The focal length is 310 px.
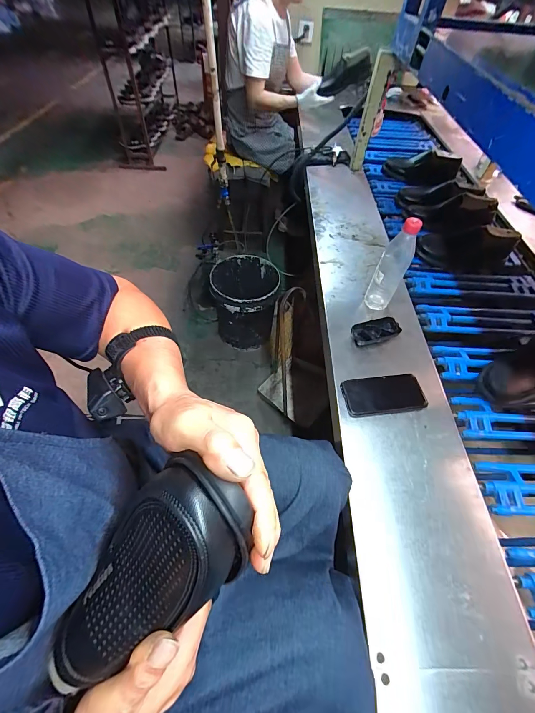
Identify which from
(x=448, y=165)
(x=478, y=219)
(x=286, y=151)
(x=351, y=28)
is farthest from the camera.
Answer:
(x=351, y=28)

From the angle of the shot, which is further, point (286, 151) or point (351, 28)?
point (351, 28)

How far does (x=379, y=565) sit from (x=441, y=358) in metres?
0.484

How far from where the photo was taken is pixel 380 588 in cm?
44.8

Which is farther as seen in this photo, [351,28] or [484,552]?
[351,28]

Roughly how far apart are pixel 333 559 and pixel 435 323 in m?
0.617

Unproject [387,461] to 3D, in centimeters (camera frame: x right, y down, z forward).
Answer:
(21.7, 19.0, 55.2)

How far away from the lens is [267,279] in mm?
1475

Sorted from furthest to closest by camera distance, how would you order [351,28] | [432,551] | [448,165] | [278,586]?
[351,28], [448,165], [432,551], [278,586]

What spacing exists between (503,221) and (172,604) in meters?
1.426

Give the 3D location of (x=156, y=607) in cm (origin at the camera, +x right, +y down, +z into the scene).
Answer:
(-7.5, 17.0, 20.6)

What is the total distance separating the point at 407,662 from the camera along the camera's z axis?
15.76 inches

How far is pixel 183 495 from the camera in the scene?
19.0 centimetres

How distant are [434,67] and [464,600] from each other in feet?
3.629

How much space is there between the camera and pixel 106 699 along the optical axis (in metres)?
0.205

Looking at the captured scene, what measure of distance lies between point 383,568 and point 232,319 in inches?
43.13

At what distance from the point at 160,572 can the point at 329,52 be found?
8.580ft

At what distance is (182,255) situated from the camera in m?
1.984

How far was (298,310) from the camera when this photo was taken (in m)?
1.484

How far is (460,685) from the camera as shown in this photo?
0.389 m

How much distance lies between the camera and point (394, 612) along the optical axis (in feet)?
1.408

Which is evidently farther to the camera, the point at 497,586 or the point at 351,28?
the point at 351,28

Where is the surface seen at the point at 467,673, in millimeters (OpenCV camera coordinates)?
(259, 410, 396)
